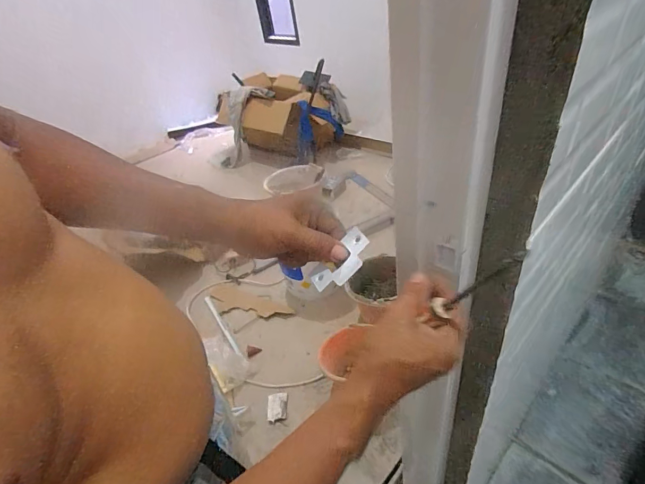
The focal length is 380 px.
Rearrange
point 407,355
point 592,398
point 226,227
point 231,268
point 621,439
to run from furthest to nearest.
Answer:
point 231,268 → point 592,398 → point 621,439 → point 226,227 → point 407,355

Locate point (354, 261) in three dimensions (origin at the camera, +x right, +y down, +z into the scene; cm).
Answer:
(3.2, 2.0, 36.1)

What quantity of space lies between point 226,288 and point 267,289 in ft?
0.60

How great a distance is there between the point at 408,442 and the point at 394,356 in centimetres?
91.2

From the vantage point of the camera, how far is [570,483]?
0.95 meters

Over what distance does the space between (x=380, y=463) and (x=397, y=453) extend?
0.182 feet

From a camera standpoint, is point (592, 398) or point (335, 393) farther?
point (592, 398)

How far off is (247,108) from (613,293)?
2.17 metres

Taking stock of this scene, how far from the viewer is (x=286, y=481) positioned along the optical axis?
28.4 centimetres

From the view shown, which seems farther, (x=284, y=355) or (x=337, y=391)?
(x=284, y=355)

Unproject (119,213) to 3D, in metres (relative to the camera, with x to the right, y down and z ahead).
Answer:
(-0.185, -0.024, 0.357)

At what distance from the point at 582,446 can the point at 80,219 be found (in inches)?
52.03

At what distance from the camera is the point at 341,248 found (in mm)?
371

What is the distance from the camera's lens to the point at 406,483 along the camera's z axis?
3.205ft

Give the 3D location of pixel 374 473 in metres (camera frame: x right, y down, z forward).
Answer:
(0.147, 0.651, 1.017)

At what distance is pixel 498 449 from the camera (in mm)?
1036

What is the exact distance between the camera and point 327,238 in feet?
1.22

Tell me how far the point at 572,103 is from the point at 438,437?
1.01 m

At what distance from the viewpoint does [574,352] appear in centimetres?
124.5

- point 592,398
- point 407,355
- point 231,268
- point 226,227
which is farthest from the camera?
point 231,268

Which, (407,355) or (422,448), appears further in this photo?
(422,448)

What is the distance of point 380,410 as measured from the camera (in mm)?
299

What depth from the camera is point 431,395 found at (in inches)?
42.90
